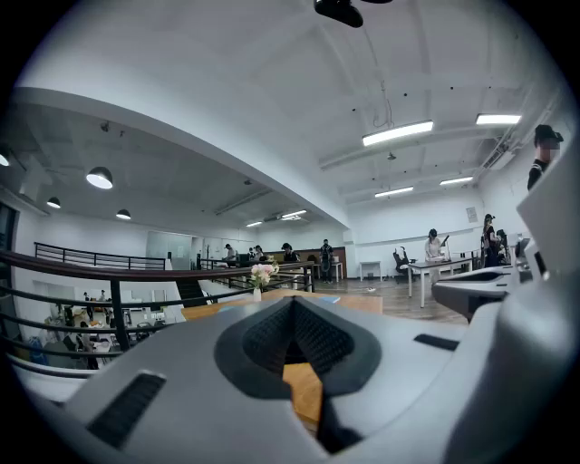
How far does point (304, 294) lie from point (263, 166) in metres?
1.544

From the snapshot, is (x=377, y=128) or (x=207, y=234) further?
(x=207, y=234)

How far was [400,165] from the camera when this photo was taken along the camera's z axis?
309.6 centimetres

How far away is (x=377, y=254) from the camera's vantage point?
15.360 feet

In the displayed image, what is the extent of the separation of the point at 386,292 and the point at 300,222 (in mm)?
4641

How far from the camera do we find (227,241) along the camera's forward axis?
5.747 meters

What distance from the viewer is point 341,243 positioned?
5.503 metres

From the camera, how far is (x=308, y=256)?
19.610 ft

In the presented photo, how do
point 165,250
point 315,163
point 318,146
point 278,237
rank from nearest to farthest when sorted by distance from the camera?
point 318,146 < point 315,163 < point 165,250 < point 278,237

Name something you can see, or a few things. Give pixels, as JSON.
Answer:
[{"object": "lit ceiling", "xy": [410, 132]}]

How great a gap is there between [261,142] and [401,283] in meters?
5.124

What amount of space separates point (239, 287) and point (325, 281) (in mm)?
3145

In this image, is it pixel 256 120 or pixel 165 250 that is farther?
pixel 165 250

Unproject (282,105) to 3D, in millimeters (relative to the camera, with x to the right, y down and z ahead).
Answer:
(-142, -2139, 1825)

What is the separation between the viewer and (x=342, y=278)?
5277 millimetres

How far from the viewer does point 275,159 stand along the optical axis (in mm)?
1882

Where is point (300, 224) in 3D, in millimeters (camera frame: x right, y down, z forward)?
(469, -362, 6582)

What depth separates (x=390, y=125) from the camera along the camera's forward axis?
1.731 meters
